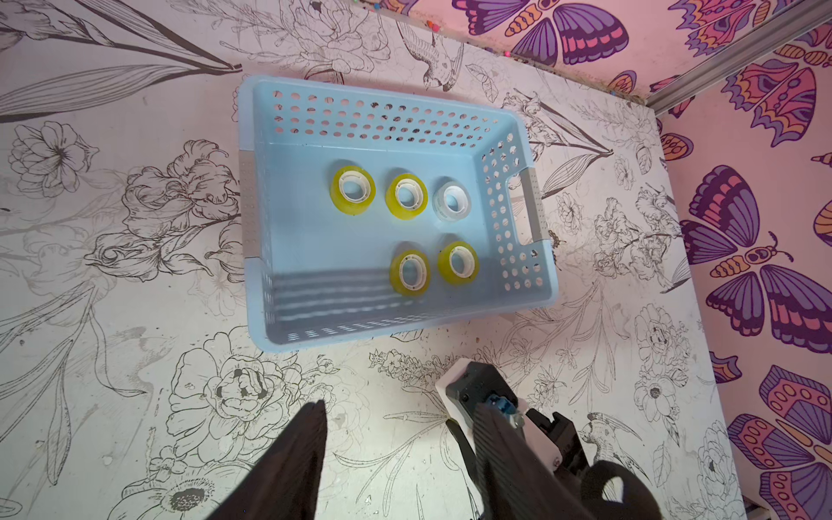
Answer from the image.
Question: The colourless tape roll @ (452, 201) is where the light blue plastic basket @ (322, 297) has to end up. Which way does it move, left or right?
1: left
2: right
Answer: 2

Question: The colourless tape roll @ (452, 201) is the goal: which vertical direction on screen gets the light blue plastic basket @ (322, 297) there?
1: down
2: up
Answer: 2

Question: When the yellow roll @ (353, 204) is moved to the light blue plastic basket @ (322, 297), is the motion up or down in the image?
1: down
2: up
Answer: 1

Question: In the robot's view, is the yellow roll @ (353, 204) wider than 7 cm?
1: No
2: Yes
Answer: 1

